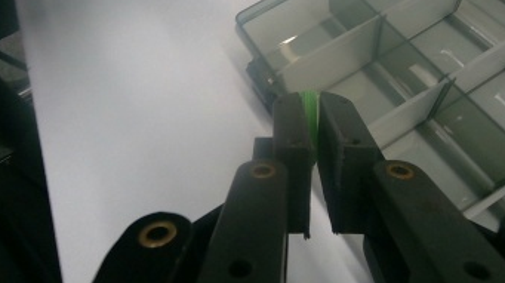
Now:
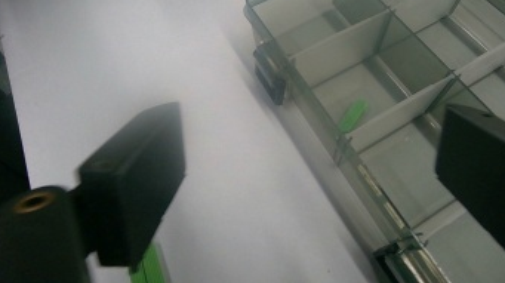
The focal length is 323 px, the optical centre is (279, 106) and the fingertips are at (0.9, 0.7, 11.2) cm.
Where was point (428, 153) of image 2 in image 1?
[435, 163]
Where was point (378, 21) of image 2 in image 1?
[369, 28]
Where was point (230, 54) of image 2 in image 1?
[230, 70]
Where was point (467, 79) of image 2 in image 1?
[470, 80]
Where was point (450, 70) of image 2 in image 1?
[444, 74]
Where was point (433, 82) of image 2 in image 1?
[428, 87]
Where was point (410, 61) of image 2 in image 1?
[407, 66]
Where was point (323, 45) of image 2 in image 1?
[311, 57]
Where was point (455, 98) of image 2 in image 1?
[457, 102]
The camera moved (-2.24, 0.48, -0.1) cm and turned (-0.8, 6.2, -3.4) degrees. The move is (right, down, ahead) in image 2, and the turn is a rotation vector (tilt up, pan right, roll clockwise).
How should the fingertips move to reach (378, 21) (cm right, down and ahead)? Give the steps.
Match in image 1: (369, 28)
Lens distortion: small
With the camera's turn undone = (369, 28) rotated by (0.8, -6.2, 3.4) degrees = (337, 30)
Parallax in x = 337 - 378 = -41 px
Pixels from centre = 337 - 279 = 58 px
Depth = (focal length * move right - pixels from centre * move ahead) / parallax = (323 * (-2.24) - 58 * (-0.1)) / (-41) = (-723.52 - (-5.8)) / (-41) = -717.72 / (-41) = 17.5 cm
Right of the camera = (x - centre x) * depth / focal length = (378 - 279) * 17.5 / 323 = 5.4 cm
Down from the camera = (y - centre y) * depth / focal length = (21 - 106) * 17.5 / 323 = -4.6 cm
From the fingertips = (right, down, depth) - fingertips = (5.4, -4.6, 17.5) - (0.9, 0.7, 11.2) = (4.5, -5.3, 6.3) cm
Between the fingers? no
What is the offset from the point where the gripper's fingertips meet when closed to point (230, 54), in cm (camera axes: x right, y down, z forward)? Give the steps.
Match in image 1: (230, 70)
Lens distortion: small
With the camera's turn undone = (230, 70) rotated by (0.8, -6.2, 3.4) degrees = (196, 61)
Parallax in x = 196 - 230 = -34 px
Pixels from centre = 196 - 279 = -83 px
Depth = (focal length * move right - pixels from centre * move ahead) / parallax = (323 * (-2.24) - (-83) * (-0.1)) / (-34) = (-723.52 - 8.3) / (-34) = -731.82 / (-34) = 21.5 cm
Right of the camera = (x - centre x) * depth / focal length = (230 - 279) * 21.5 / 323 = -3.3 cm
Down from the camera = (y - centre y) * depth / focal length = (54 - 106) * 21.5 / 323 = -3.5 cm
From the fingertips = (right, down, depth) - fingertips = (-3.3, -3.5, 21.5) - (0.9, 0.7, 11.2) = (-4.2, -4.2, 10.3) cm
Between the fingers? no
